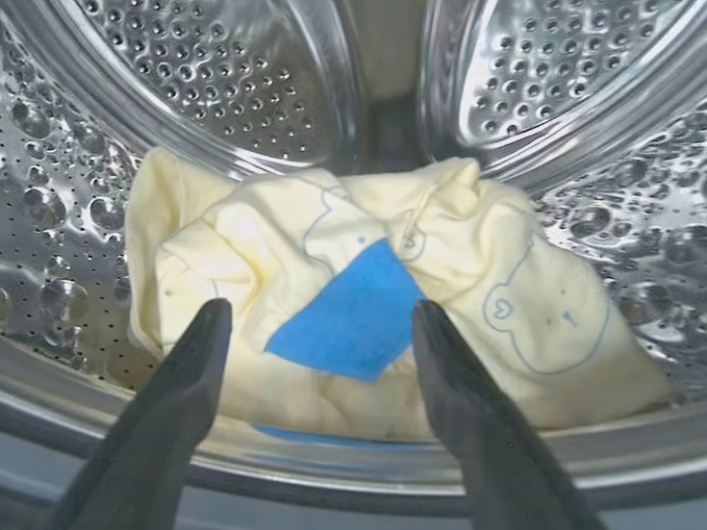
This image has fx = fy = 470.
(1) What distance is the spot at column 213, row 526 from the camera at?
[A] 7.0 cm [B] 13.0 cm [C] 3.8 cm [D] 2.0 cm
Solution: B
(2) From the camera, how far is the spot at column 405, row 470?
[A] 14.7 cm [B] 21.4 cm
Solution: A
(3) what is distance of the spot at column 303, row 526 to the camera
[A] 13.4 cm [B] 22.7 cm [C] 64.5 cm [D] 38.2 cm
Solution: A
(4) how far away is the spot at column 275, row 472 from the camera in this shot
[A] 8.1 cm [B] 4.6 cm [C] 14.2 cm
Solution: C
